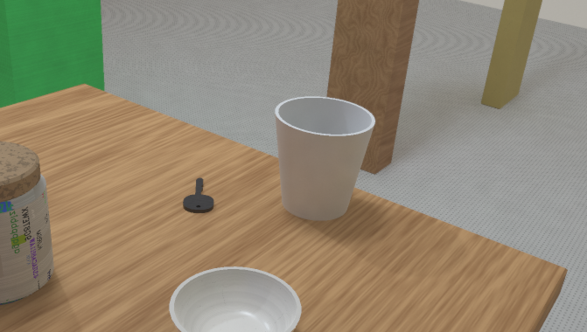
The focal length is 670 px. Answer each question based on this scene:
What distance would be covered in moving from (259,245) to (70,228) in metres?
0.158

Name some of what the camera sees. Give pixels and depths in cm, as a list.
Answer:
- key (199,200): 62.0 cm
- cup (318,156): 57.3 cm
- bowl (234,313): 48.1 cm

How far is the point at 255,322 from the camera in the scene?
0.474 metres

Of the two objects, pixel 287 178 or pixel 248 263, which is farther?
pixel 287 178

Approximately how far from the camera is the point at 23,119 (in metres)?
0.752

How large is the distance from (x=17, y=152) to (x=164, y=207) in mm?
164

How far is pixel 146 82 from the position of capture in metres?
2.798

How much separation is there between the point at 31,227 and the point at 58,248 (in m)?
0.084

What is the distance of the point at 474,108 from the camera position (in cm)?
287.1

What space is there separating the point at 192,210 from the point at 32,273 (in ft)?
0.538

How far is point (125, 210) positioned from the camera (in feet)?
1.968

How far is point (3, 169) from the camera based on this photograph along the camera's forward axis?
0.450 m

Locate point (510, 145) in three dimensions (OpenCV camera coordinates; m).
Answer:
(0.826, -0.078, 2.550)

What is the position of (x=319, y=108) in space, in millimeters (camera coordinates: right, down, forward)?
(25, -54, 640)

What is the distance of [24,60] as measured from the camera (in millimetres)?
1657

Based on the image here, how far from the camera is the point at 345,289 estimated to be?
1.719 feet
